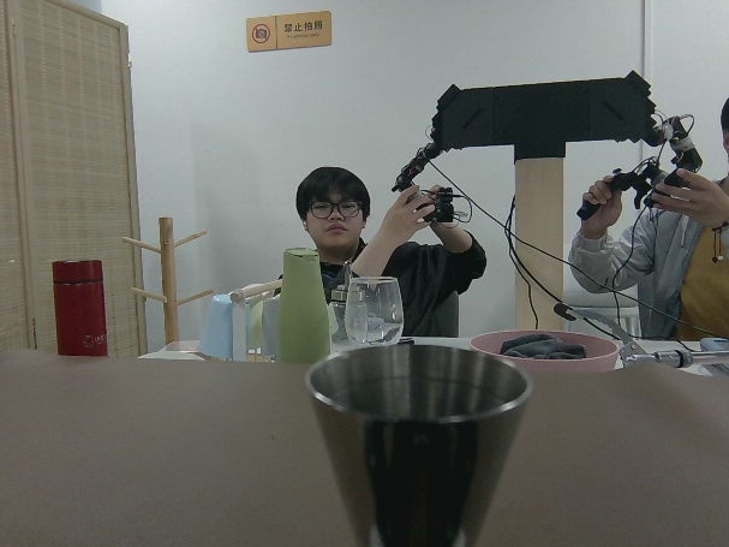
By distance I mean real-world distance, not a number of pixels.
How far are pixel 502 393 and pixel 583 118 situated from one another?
3.525 feet

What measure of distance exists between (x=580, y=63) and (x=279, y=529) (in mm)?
2484

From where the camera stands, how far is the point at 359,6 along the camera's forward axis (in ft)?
8.215

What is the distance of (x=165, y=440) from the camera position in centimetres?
42.8

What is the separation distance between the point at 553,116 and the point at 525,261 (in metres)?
0.299

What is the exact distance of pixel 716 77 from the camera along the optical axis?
2.252m

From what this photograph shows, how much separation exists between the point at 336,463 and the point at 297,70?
263.2cm

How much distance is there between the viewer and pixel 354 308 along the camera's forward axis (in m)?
0.718

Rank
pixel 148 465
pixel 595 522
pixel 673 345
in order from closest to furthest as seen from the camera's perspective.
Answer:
pixel 595 522 < pixel 148 465 < pixel 673 345

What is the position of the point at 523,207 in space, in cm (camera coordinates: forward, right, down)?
(116.4, 33.0, -13.8)

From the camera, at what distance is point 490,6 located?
2.401m

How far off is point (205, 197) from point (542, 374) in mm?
2387

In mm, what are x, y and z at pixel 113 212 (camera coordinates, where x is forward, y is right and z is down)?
(1828, -819, -200)

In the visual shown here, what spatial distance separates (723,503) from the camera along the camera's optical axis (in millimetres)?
310

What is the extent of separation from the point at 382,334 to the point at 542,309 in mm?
563

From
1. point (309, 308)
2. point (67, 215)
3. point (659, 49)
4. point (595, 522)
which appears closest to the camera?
point (595, 522)

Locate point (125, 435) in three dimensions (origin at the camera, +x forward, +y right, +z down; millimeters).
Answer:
(438, -188, 128)

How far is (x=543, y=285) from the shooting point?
115.9cm

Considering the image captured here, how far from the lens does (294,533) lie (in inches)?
11.56

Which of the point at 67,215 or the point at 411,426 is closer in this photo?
the point at 411,426

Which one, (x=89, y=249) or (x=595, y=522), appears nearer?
(x=595, y=522)

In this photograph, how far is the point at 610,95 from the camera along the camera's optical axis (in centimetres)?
110.9

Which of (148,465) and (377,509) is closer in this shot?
(377,509)
